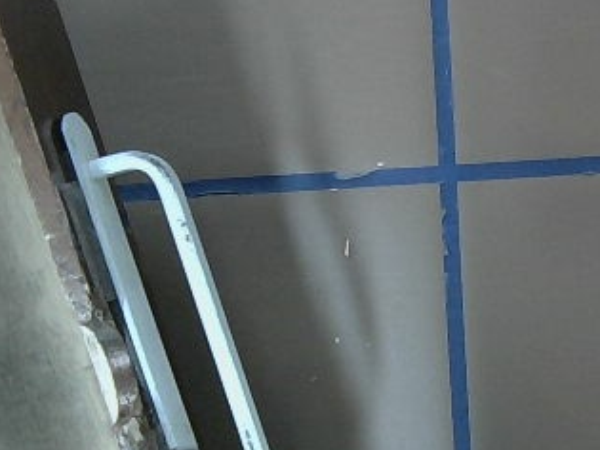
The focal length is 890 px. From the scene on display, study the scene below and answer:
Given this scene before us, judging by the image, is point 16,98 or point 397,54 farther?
point 397,54

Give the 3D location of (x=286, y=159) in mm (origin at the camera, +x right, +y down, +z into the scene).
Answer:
(-7, -37, 510)

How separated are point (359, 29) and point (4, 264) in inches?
8.86

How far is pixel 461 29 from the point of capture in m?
0.491

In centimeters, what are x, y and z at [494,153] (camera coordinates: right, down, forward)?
(10.9, -4.0, 49.3)

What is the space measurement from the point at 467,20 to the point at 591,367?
0.681ft

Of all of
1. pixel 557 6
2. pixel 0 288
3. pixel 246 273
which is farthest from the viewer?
pixel 246 273

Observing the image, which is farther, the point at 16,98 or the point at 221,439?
the point at 221,439

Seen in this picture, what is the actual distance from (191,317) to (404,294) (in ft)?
0.405

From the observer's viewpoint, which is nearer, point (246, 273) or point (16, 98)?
point (16, 98)

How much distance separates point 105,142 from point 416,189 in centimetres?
17.8

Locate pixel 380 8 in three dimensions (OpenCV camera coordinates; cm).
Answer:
(4.5, -12.0, 49.7)

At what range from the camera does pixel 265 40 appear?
508mm

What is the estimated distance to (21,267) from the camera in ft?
1.320

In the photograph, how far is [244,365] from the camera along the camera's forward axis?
520mm

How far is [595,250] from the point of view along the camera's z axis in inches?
19.18

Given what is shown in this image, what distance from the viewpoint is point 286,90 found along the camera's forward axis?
507 millimetres

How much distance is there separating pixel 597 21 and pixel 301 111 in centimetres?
17.1

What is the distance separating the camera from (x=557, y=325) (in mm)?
493

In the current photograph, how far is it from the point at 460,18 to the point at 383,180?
9.9 cm

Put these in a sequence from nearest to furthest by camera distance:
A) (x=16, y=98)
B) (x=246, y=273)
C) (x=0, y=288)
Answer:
(x=16, y=98), (x=0, y=288), (x=246, y=273)

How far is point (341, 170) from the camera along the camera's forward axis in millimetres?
505

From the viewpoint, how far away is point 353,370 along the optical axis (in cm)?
51.1
